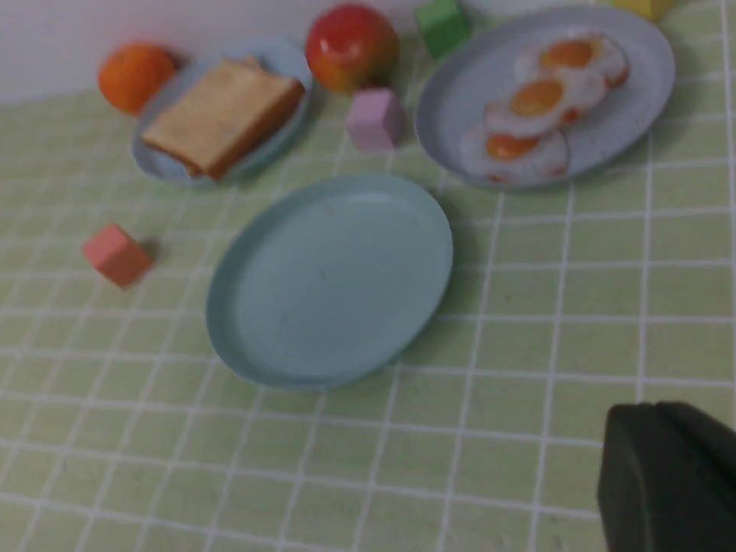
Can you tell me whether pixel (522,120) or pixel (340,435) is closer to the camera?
pixel (340,435)

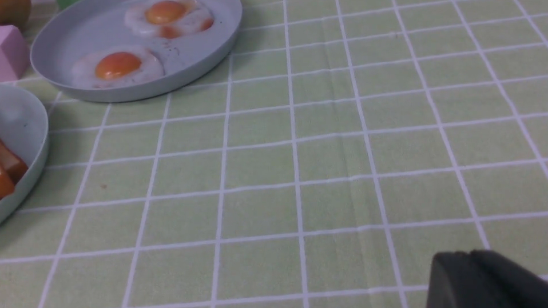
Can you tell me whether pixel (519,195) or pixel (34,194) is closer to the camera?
pixel (519,195)

